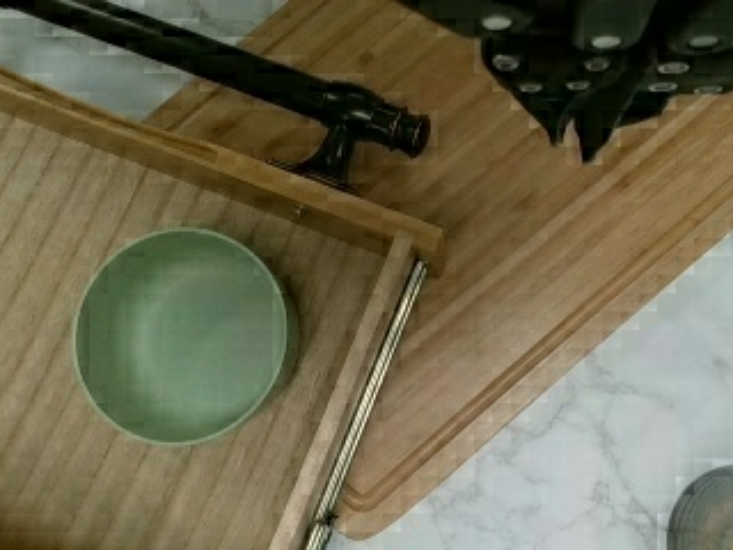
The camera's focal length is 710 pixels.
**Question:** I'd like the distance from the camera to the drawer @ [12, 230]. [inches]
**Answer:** 17.4

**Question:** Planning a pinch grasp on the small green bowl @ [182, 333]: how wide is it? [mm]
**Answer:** 121

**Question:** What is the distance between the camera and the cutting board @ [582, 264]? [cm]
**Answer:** 43.6

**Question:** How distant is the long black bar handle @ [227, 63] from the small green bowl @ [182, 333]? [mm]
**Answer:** 162

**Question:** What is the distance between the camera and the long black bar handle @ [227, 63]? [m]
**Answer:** 0.382

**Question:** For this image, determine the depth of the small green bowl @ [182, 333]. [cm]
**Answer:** 42.8

